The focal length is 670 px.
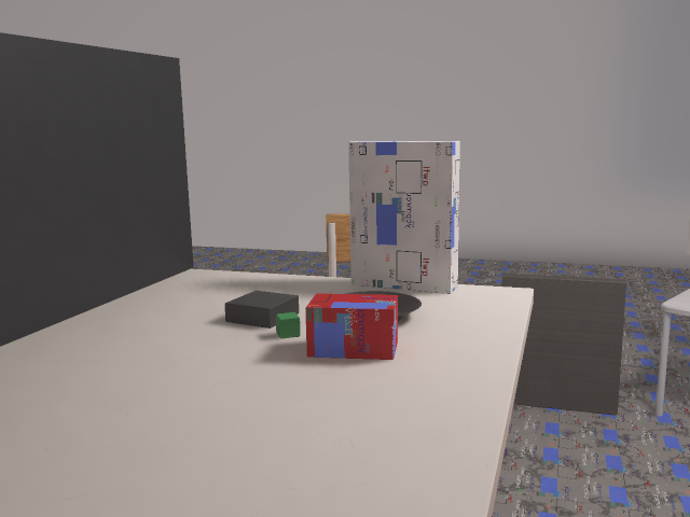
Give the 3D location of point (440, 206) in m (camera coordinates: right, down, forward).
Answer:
(0.172, -0.094, 1.195)

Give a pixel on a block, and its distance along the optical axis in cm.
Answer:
(288,325), 99.1 cm

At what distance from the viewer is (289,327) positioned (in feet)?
3.25

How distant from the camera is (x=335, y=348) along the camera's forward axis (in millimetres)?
904

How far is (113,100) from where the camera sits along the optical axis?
47.34 inches

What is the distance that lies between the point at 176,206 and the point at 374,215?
0.44m

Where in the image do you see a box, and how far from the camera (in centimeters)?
(352,326), 89.4 centimeters

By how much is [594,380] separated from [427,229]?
176.9 centimetres

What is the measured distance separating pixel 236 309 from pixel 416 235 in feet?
1.20

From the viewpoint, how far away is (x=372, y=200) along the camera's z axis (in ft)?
4.10

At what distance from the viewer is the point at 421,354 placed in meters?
0.91

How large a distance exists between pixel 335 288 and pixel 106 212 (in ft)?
1.45

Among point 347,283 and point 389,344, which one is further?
point 347,283

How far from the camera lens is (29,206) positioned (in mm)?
1027

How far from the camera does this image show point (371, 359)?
0.90m

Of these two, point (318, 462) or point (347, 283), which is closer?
point (318, 462)

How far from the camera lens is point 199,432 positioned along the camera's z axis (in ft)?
2.30

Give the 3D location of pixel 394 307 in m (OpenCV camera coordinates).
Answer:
(0.066, 0.066, 0.891)

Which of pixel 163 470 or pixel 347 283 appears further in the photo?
pixel 347 283
